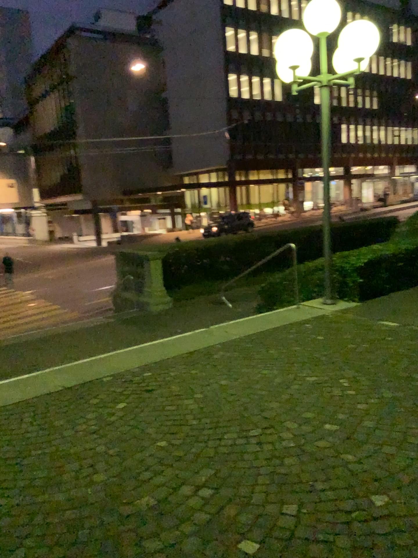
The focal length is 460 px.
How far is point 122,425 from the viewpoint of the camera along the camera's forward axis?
3514mm

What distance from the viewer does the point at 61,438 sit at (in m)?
3.38

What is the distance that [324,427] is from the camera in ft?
10.7

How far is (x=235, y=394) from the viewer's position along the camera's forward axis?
3939mm

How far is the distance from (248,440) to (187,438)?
1.40ft

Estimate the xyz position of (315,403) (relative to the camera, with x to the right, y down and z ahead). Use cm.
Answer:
(85, 102, 365)

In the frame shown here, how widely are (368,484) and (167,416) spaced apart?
1.58 metres

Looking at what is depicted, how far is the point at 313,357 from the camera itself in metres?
4.73

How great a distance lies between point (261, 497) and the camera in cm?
254

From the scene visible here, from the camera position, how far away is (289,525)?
2303mm

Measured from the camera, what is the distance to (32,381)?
4586 millimetres

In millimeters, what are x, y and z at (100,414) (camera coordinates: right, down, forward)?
(-869, 1136, 3738)

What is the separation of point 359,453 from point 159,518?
1301 mm

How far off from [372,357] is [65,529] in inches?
128

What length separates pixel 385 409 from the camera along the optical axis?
346cm

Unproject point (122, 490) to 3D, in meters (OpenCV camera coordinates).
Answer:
(-0.50, 1.25, 2.67)
